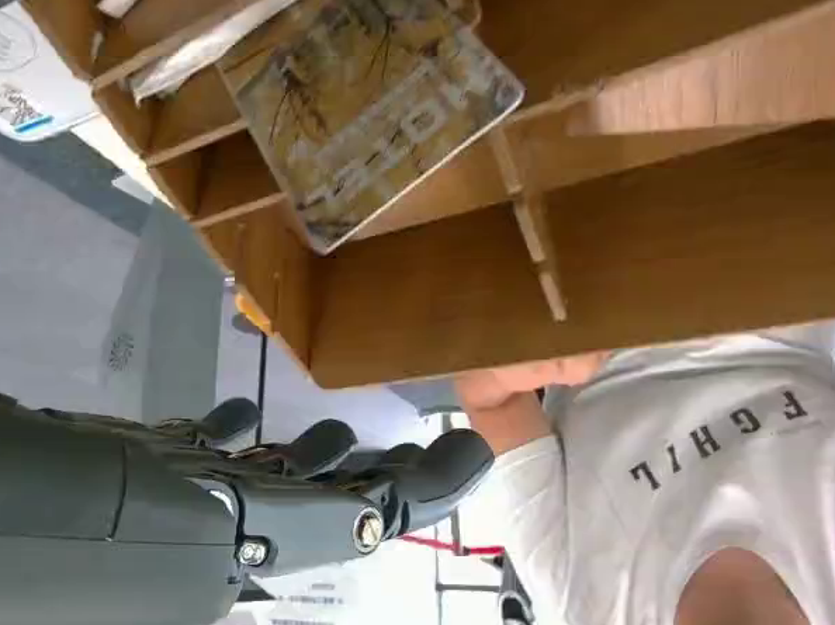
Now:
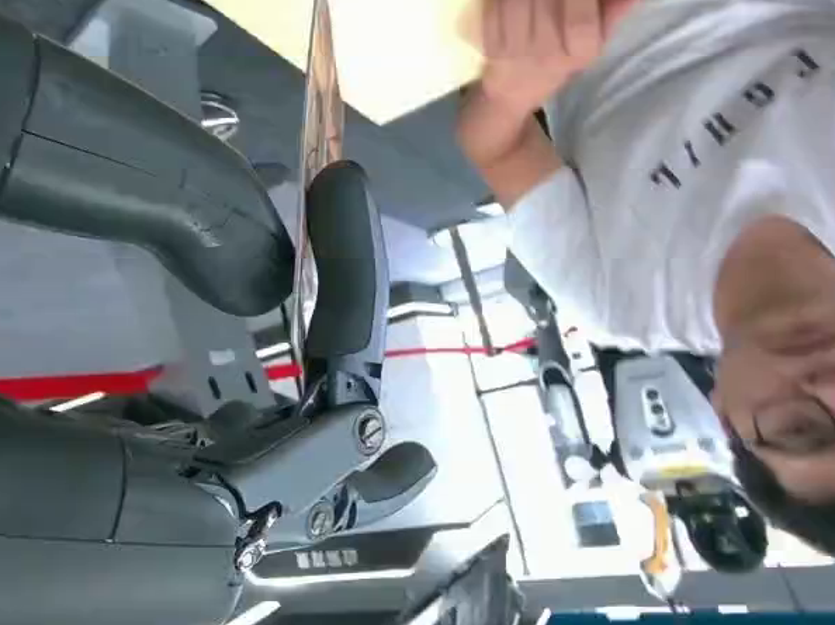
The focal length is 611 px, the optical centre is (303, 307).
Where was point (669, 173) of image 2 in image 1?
[649, 473]
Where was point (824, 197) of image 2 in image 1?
[799, 546]
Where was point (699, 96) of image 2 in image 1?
[689, 404]
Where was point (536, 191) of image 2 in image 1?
[517, 452]
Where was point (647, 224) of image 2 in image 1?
[620, 518]
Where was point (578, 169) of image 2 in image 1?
[562, 439]
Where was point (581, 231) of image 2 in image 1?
[554, 504]
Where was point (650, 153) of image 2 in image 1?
[634, 446]
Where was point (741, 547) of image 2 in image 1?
out of view
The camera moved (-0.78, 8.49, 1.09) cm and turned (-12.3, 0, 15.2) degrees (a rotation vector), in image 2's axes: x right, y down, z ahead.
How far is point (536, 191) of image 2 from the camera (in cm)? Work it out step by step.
Same point in image 1: (517, 452)
Lens distortion: small
Without the rotation = (517, 452) rotated by (12.3, 0, -15.2) degrees = (526, 260)
Parallax in y = 260 - 191 = 69 px
Pixels from centre = 260 - 307 = -47 px
Depth = (focal length * move down - pixels from centre * move ahead) / parallax = (611 * 8.49 - (-47) * 1.09) / 69 = (5187.39 - (-51.23)) / 69 = 5238.62 / 69 = 75.9 cm
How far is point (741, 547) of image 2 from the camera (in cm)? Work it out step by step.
Same point in image 1: out of view, so can't triangulate
Estimated depth ~ 158.0 cm
